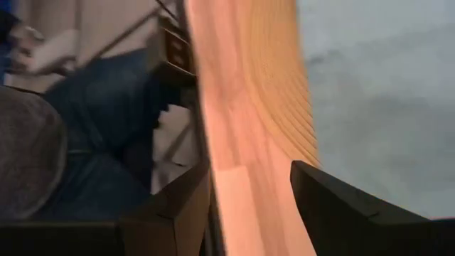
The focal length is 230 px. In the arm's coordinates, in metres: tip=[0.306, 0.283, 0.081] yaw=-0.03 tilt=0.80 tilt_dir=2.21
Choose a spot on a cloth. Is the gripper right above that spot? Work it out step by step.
Cloth: pixel (38, 143)
Where the gripper would land: (301, 175)
Gap right in the picture ≈ -0.391 m
Gap up in the picture ≈ 0.056 m
Picture right, in the arm's axes = (cos(yaw), sin(yaw)) = (cos(-0.03), sin(-0.03)) = (1.000, -0.030)
Picture up, in the arm's axes = (-sin(yaw), cos(yaw)) = (0.030, 1.000)
Move = gap right * picture right + gap up * picture up = -0.391 * (1.000, -0.030) + 0.056 * (0.030, 1.000) = (-0.389, 0.068) m
Goal = tip + move = (0.306, 0.283) + (-0.389, 0.068) = (-0.083, 0.351) m
Length of the move = sqrt((-0.389)^2 + 0.068^2) = 0.395 m
Lined up (within 0.02 m)? 0.395 >= 0.02, so no
